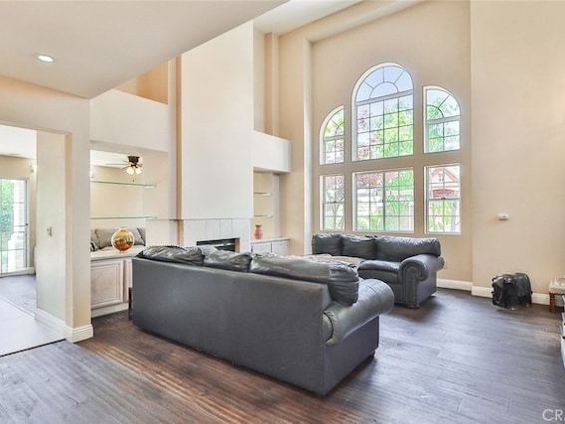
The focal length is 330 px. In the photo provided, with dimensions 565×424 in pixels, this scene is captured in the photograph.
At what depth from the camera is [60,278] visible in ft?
11.8

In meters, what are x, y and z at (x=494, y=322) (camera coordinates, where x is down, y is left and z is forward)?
(1.33, -2.54, 3.99)

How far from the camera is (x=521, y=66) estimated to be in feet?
16.3

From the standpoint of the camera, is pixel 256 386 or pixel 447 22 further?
pixel 447 22

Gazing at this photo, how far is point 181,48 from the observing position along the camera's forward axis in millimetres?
2447

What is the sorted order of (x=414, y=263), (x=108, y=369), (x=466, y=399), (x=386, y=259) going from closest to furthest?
(x=466, y=399) → (x=108, y=369) → (x=414, y=263) → (x=386, y=259)

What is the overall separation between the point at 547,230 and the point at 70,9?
237 inches

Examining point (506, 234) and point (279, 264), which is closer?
point (279, 264)

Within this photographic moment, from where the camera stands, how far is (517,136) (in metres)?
4.99

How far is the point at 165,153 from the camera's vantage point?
4872 mm

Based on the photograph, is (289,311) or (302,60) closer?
(289,311)

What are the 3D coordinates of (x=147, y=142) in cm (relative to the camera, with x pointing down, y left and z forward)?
(-98, 190, 462)

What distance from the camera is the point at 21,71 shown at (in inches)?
112

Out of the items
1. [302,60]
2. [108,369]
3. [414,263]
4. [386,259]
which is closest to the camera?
[108,369]

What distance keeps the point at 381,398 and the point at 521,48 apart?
5418mm

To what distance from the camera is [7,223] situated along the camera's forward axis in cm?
700

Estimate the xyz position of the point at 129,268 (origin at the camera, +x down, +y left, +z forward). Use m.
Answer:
(0.78, 2.10, 4.50)

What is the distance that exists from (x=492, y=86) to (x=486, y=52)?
57 centimetres

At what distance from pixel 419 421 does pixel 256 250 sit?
4.84 meters

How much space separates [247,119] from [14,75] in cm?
377

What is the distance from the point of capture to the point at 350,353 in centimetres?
262

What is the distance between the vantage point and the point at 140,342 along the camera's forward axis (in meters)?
3.37

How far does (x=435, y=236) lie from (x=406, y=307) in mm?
2040
